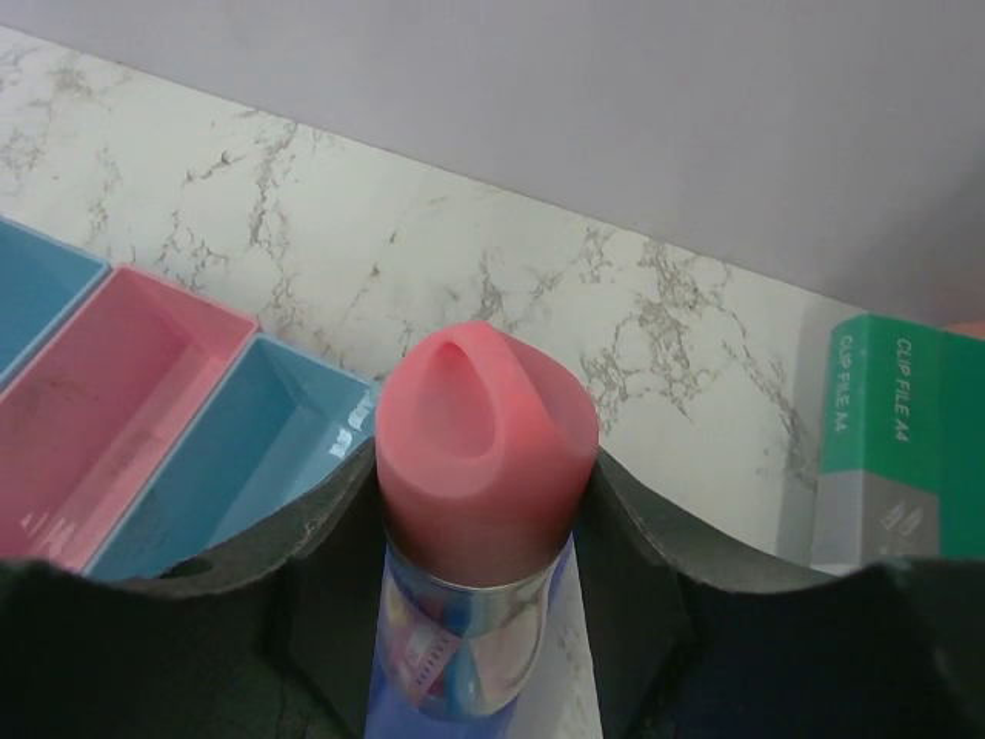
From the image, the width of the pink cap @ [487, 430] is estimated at 4.0 cm.
